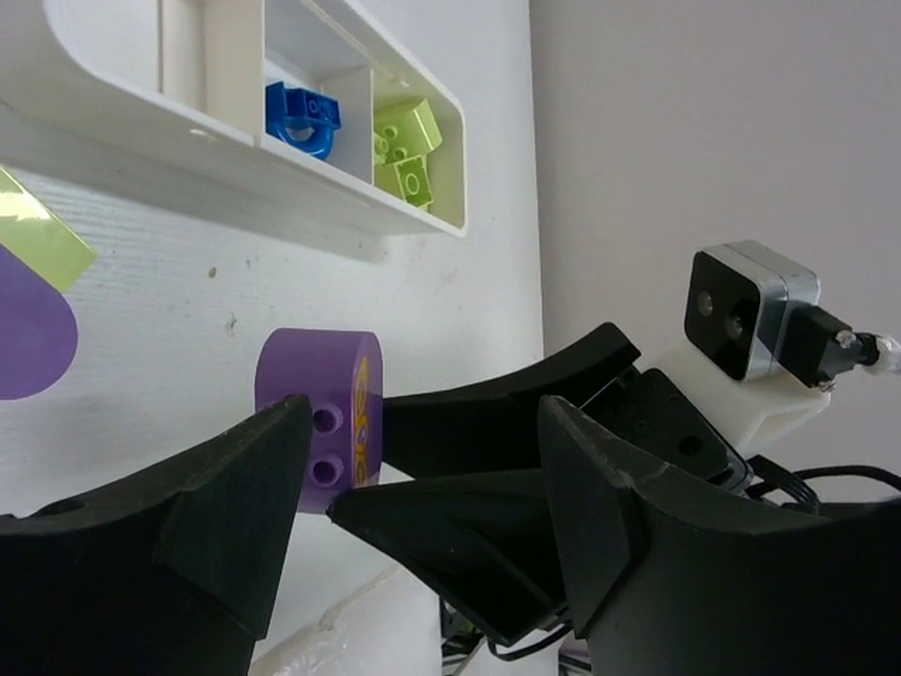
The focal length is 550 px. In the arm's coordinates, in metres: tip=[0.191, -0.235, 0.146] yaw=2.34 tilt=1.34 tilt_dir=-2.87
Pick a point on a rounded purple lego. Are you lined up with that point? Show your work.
Rounded purple lego: pixel (332, 366)
Spot straight below the gripper: (339, 407)
Gap right in the picture ≈ 0.001 m
Gap up in the picture ≈ 0.012 m
Picture right, in the arm's axes = (cos(yaw), sin(yaw)) = (cos(2.34), sin(2.34)) = (-0.696, 0.718)
Picture up, in the arm's axes = (-sin(yaw), cos(yaw)) = (-0.718, -0.696)
Move = gap right × picture right + gap up × picture up = 0.001 × (-0.696, 0.718) + 0.012 × (-0.718, -0.696) = (-0.009, -0.008) m
Target = tip + move = (0.191, -0.235) + (-0.009, -0.008) = (0.182, -0.243) m
Distance to move = √((-0.009)² + (-0.008)²) = 0.012 m
Lined up (within 0.02 m)? 0.012 < 0.02, so yes
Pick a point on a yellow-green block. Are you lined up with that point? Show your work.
Yellow-green block: pixel (35, 235)
Spot straight below the gripper: (339, 407)
Gap right in the picture ≈ -0.045 m
Gap up in the picture ≈ 0.053 m
Picture right, in the arm's axes = (cos(yaw), sin(yaw)) = (cos(2.34), sin(2.34)) = (-0.696, 0.718)
Picture up, in the arm's axes = (-sin(yaw), cos(yaw)) = (-0.718, -0.696)
Move = gap right × picture right + gap up × picture up = -0.045 × (-0.696, 0.718) + 0.053 × (-0.718, -0.696) = (-0.007, -0.069) m
Target = tip + move = (0.191, -0.235) + (-0.007, -0.069) = (0.184, -0.304) m
Distance to move = √((-0.007)² + (-0.069)²) = 0.069 m
Lined up (within 0.02 m)? 0.069 ≥ 0.02, so no
